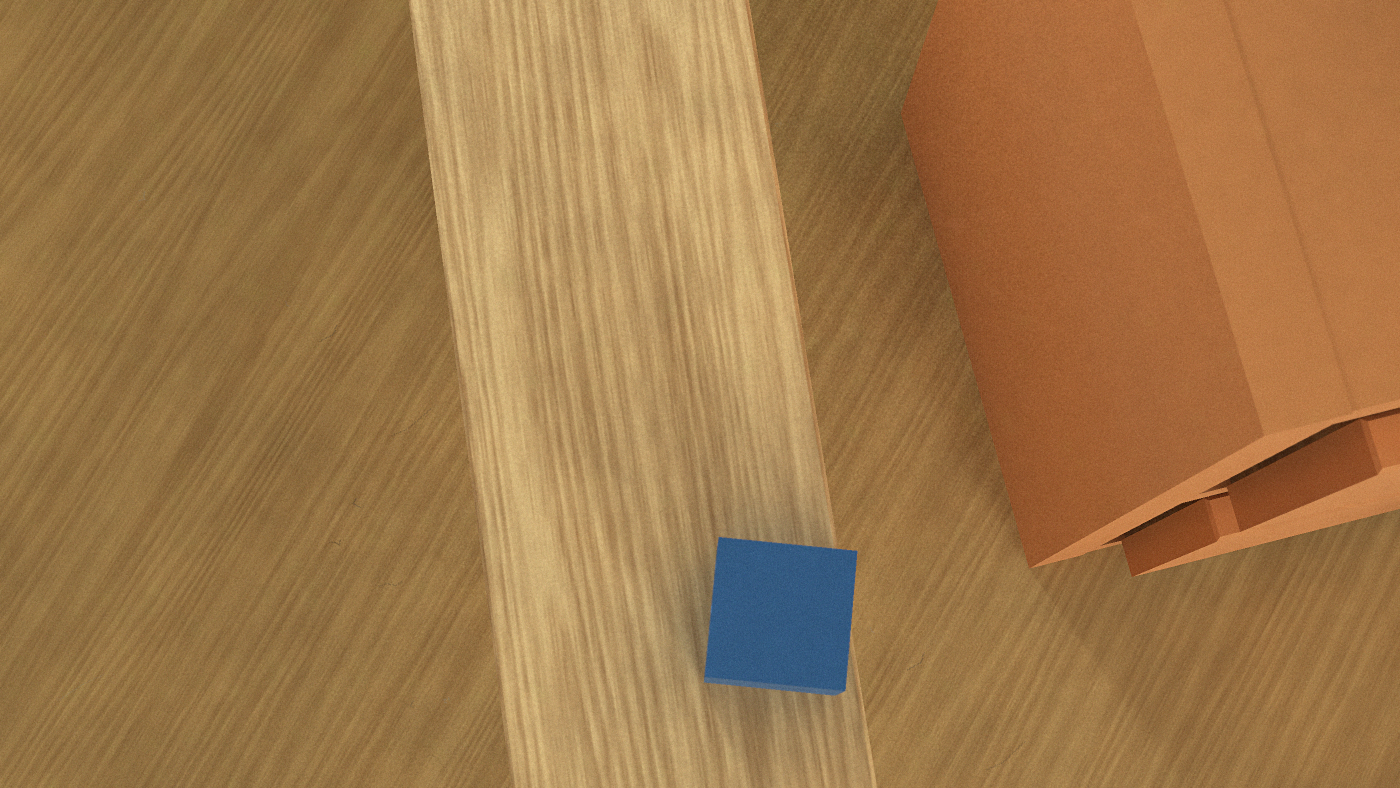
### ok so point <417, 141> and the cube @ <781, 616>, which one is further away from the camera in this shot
point <417, 141>

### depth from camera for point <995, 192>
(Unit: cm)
56.6 cm

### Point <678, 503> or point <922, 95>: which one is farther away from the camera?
point <922, 95>

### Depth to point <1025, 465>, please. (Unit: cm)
61.7 cm

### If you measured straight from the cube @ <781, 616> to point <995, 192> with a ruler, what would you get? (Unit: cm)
18.9 cm

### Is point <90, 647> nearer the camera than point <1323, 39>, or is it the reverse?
point <1323, 39>

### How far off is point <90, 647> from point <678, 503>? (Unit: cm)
27.4 cm

